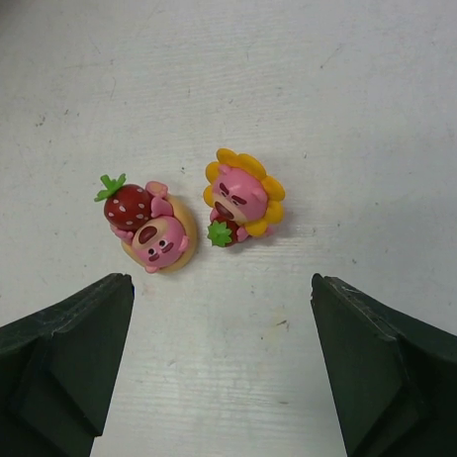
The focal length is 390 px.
Suppose a robot must pull the strawberry at [128, 202], not push it, so it lines up with the image centre. Which side of the strawberry at [128, 202] should the gripper hold, left or right?
=> right
To set a cup down as far from the strawberry at [128, 202] as possible, which side of the image should it go on, right or left?
=> right
